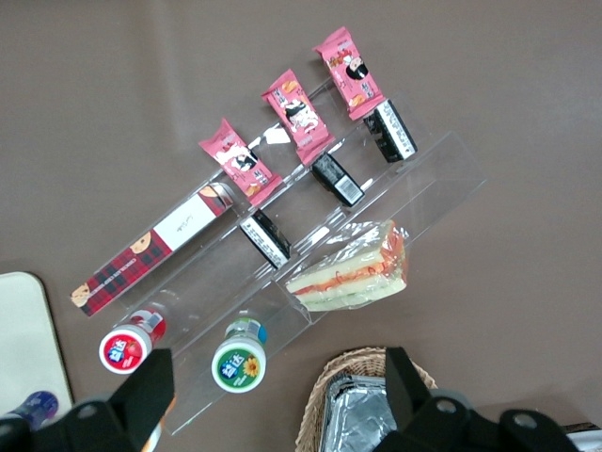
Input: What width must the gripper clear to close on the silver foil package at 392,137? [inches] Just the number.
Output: 1.6
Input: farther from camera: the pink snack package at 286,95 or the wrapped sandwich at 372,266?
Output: pink snack package
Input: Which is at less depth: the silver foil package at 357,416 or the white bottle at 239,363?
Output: white bottle
